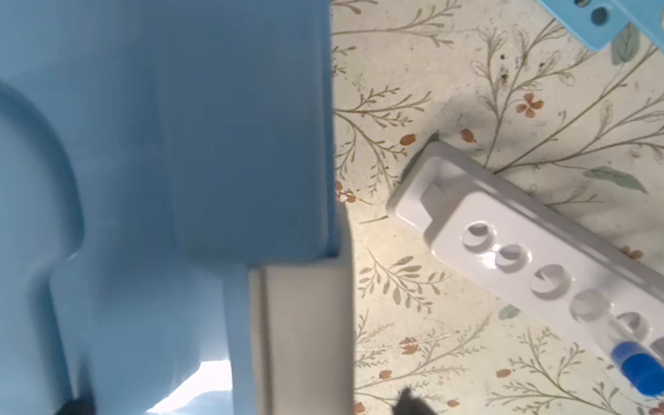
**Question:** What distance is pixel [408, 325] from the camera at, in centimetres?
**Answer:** approximately 29.8 cm

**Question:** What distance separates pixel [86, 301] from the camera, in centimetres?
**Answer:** approximately 7.9 cm

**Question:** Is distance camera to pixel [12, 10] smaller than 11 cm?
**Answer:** yes

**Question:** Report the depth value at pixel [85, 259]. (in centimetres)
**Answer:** approximately 7.6 cm

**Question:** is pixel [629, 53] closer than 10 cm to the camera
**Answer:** no

